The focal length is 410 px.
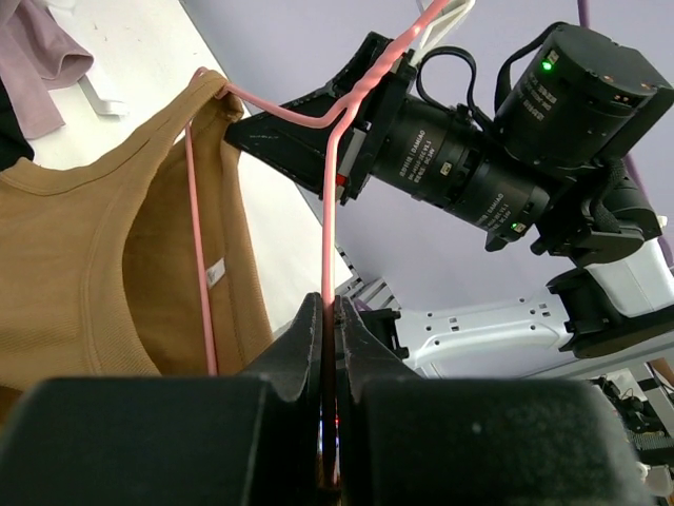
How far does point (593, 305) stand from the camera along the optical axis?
44.2cm

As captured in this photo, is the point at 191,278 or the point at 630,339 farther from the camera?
the point at 630,339

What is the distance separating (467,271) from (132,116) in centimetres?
59.0

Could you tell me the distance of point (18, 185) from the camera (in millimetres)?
294

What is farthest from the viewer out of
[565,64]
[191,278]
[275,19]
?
[275,19]

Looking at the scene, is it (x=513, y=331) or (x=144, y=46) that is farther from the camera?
(x=144, y=46)

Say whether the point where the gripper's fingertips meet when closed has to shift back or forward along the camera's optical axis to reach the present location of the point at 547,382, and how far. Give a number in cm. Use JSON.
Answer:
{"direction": "back", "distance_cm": 11.4}

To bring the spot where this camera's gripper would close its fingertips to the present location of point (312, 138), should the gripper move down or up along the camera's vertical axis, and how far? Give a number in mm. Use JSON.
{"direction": "up", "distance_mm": 95}

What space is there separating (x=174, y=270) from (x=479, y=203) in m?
0.19

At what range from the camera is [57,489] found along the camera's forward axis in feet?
0.10

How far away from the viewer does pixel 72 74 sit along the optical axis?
49.3 cm

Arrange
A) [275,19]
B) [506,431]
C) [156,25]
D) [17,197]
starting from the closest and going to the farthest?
[506,431]
[17,197]
[156,25]
[275,19]

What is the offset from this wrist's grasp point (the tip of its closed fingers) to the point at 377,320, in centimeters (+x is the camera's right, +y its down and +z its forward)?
(4.6, 5.4, 32.0)

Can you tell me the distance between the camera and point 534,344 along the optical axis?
45.9cm

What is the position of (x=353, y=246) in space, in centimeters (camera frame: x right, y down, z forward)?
(3.0, -2.2, 83.7)

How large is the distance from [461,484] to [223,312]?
0.657 feet

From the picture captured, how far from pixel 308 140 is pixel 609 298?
1.226 feet

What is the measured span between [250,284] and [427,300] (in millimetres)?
638

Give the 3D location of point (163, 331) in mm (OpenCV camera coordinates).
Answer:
(-100, 43, 233)

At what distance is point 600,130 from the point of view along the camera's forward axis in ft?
0.66

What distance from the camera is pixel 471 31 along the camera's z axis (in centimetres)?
63.0

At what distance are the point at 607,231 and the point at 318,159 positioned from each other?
0.19 meters

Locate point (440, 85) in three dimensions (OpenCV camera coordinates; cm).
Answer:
(16.8, -28.2, 67.3)

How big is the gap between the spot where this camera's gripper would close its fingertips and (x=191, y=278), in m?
0.12

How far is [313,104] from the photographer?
0.25 meters

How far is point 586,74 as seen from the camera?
0.19m

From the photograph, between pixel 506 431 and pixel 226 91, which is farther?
pixel 226 91
